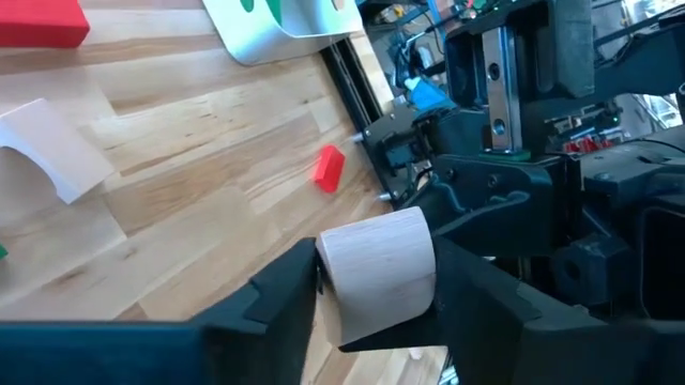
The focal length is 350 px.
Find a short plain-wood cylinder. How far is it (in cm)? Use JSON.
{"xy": [377, 250], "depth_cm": 9.5}
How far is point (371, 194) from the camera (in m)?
0.555
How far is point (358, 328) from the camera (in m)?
0.102
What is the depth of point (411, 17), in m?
2.489
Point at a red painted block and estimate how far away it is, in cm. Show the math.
Position in the image: (332, 159)
Edges: (323, 191), (335, 147)
Apparent size = √((335 − 323)² + (191 − 147)²) = 46 px
Real size ≈ 6.4 cm
Depth = focal length × real size / apparent size = 350 × 6.4 / 46 = 48.7 cm
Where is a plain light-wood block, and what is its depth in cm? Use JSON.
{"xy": [36, 133], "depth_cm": 21.4}
